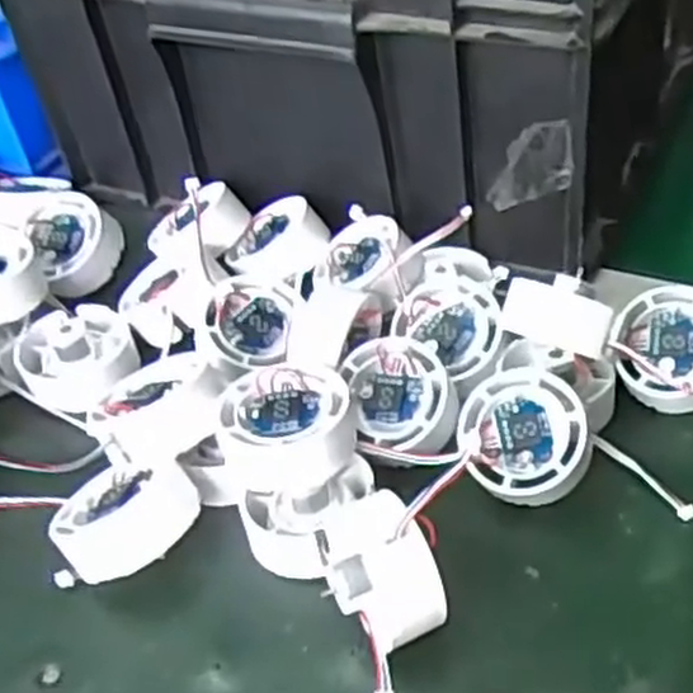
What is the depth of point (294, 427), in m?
0.380
